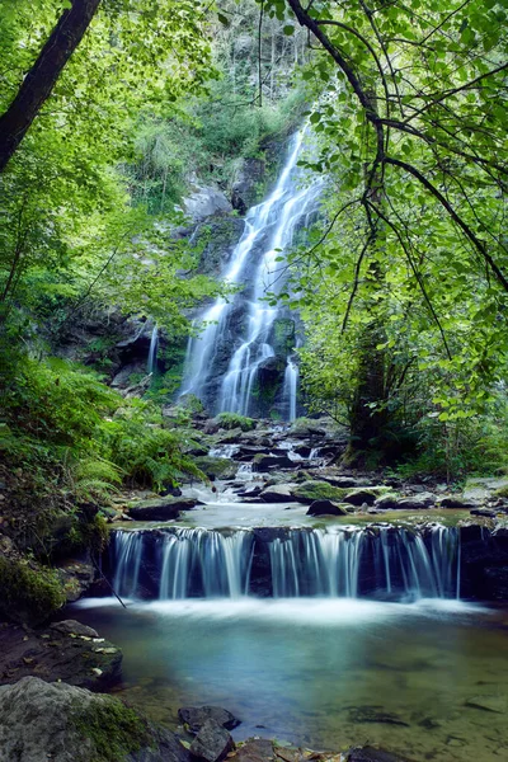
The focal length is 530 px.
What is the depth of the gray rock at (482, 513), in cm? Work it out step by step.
Endpoints: (470, 510), (495, 514)
True span ≈ 39.9 cm
Span in pixels = √((495 - 470)² + (514 - 510)²) = 25 px
Distance from the camera = focal length × true span / span in pixels = 530 × 39.9 / 25 = 845.9 cm
